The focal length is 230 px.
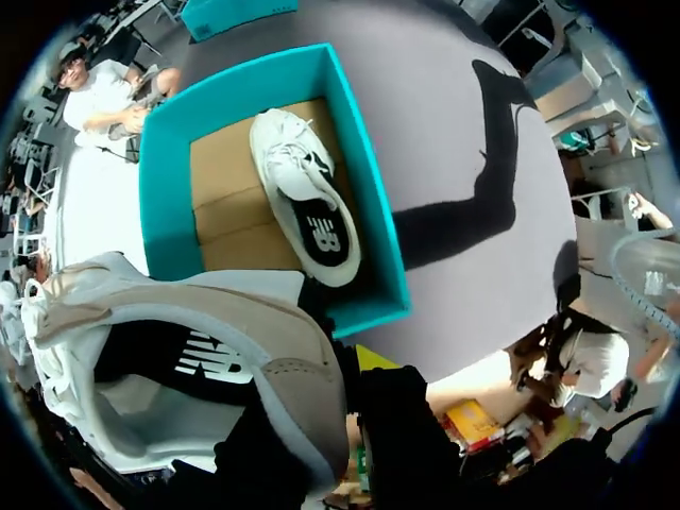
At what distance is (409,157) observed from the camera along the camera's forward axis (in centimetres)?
35.1

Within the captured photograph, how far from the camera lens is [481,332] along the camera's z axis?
378 millimetres

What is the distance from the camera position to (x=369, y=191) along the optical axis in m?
0.252

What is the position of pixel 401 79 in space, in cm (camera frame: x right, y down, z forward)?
(13.0, -37.4, 33.9)

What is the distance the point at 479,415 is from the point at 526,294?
1318 millimetres

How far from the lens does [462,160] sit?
35.4 centimetres

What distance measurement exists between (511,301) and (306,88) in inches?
22.76

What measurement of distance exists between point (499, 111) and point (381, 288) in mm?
523

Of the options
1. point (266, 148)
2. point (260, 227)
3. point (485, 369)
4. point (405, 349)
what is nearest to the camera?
point (266, 148)

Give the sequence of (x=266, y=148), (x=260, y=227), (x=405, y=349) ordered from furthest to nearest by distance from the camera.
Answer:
1. (x=405, y=349)
2. (x=260, y=227)
3. (x=266, y=148)

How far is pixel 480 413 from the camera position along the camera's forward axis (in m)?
1.056

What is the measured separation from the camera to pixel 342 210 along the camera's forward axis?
0.260 metres

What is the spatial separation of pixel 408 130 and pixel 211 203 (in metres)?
0.374

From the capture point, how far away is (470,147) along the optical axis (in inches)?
13.87

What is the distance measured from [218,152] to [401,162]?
32.7 centimetres

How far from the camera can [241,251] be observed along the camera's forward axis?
34.4 centimetres

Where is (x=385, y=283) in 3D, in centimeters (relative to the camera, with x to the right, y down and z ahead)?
(6.1, 2.9, 28.5)

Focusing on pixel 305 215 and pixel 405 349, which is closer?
pixel 305 215

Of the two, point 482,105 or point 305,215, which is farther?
point 482,105

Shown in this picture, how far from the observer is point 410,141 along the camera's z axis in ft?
1.146

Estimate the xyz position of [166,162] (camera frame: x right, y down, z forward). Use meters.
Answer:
(-0.278, -0.159, 0.259)

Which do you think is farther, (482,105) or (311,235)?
(482,105)

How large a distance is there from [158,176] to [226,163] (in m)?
0.127
